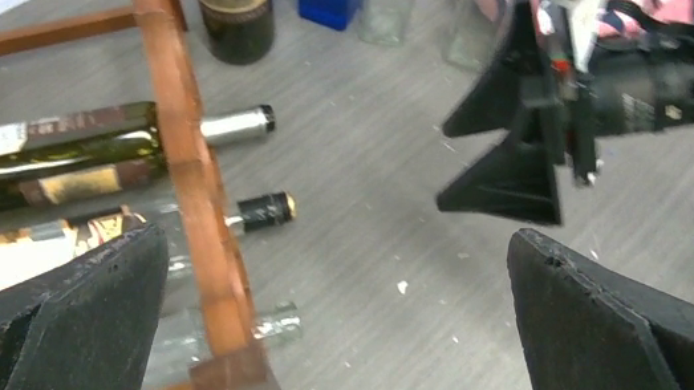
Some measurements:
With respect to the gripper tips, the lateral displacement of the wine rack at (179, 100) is 8.5 centimeters left.
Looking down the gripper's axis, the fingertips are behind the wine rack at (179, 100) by 14.0 centimeters.
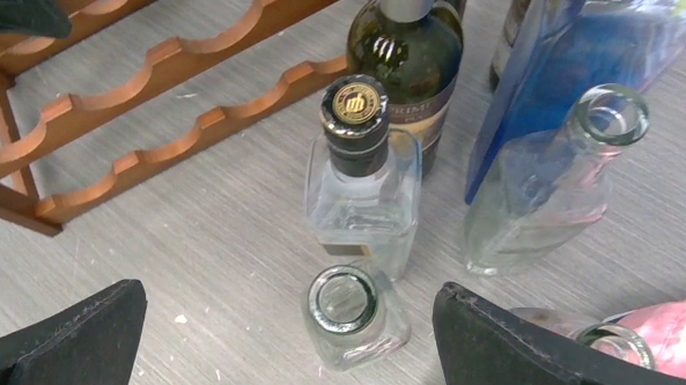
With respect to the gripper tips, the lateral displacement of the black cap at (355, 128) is 2.8 centimeters right.
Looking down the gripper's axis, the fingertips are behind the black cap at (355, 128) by 8.0 centimeters.
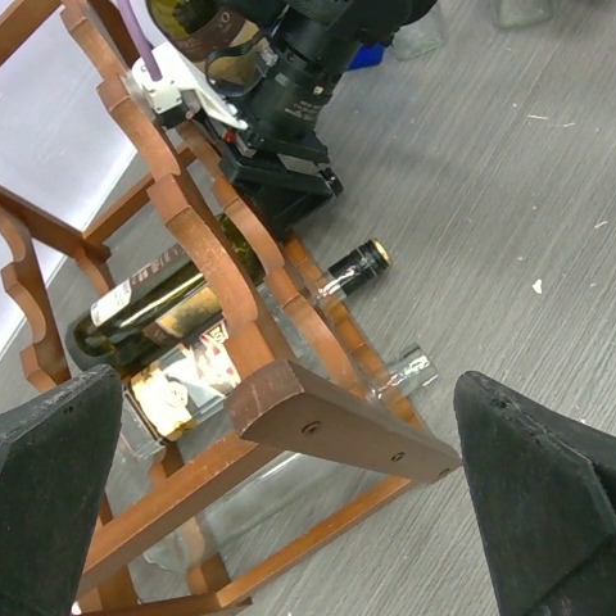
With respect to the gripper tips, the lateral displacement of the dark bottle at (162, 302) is 11.4 centimeters left.
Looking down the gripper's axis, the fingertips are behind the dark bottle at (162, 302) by 24.0 centimeters.
